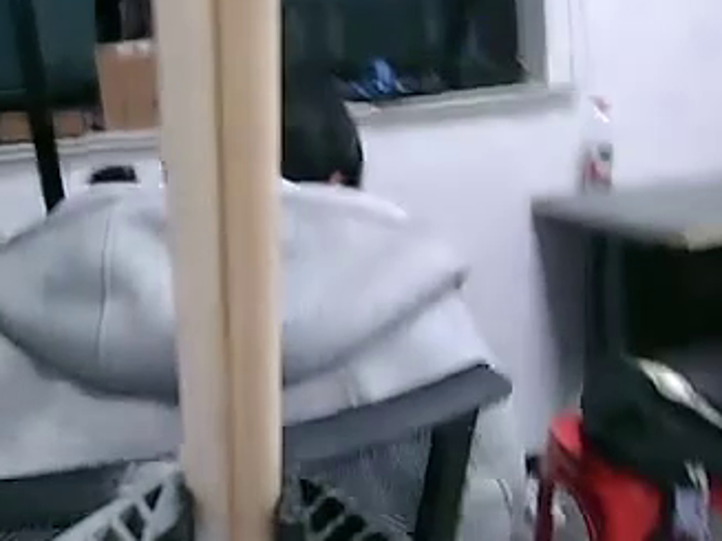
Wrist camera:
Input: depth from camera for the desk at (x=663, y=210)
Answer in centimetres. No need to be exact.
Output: The desk at (x=663, y=210) sits about 203 cm away.
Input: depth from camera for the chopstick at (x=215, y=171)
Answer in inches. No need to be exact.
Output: 4 in or so.
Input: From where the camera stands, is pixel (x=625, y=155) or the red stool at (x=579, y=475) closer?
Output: The red stool at (x=579, y=475) is nearer.
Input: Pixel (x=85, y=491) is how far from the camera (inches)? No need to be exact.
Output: I'd say 20 in.
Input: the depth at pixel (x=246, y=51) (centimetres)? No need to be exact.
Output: About 11 cm from the camera.
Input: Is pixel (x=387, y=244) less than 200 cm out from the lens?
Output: yes
